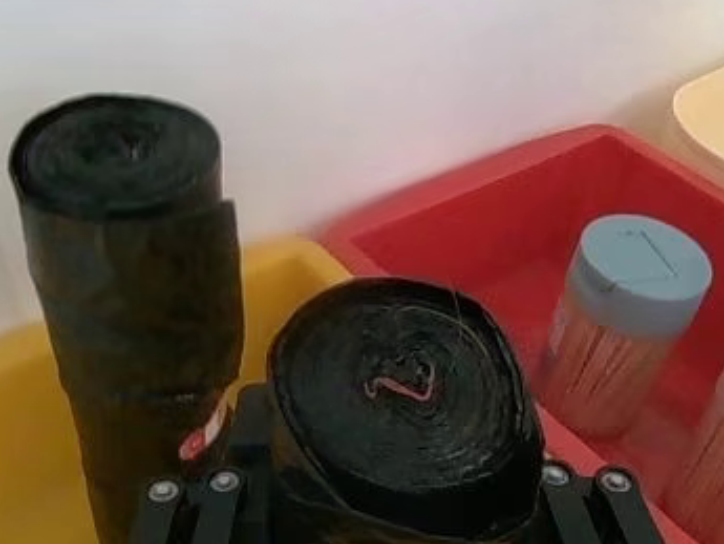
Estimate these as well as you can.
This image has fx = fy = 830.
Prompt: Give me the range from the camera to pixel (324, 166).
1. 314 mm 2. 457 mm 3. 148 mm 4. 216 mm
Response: 1

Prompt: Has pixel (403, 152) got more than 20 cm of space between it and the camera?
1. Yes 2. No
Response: 1

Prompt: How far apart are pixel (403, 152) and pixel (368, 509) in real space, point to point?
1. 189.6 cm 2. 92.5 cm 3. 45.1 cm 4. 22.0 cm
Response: 4

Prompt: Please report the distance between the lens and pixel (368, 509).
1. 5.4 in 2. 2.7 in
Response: 1

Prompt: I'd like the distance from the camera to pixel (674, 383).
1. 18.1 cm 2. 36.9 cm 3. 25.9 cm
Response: 2

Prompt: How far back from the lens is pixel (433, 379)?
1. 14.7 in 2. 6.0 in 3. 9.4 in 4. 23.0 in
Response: 2

